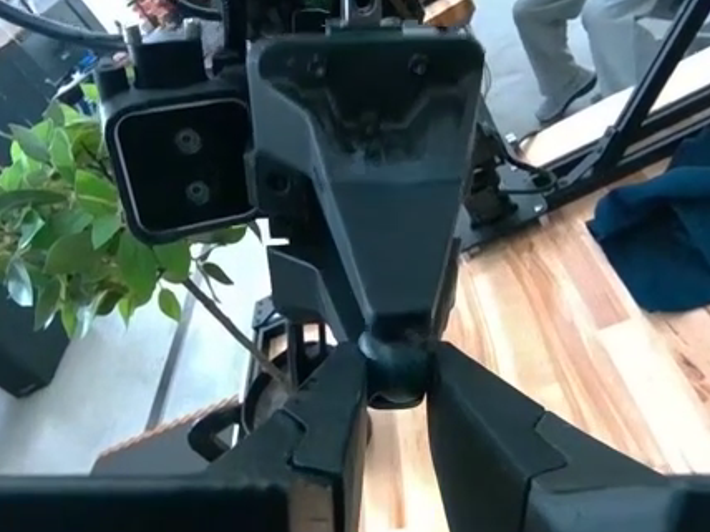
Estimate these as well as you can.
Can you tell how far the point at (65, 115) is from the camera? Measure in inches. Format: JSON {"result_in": 15.0}
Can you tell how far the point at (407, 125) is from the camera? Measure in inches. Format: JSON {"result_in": 5.0}
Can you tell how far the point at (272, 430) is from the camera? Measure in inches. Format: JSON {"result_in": 2.7}
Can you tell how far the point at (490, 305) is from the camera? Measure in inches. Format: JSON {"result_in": 24.5}
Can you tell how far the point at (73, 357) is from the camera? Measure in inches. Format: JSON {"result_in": 137.2}
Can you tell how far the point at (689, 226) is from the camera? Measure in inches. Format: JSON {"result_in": 20.2}
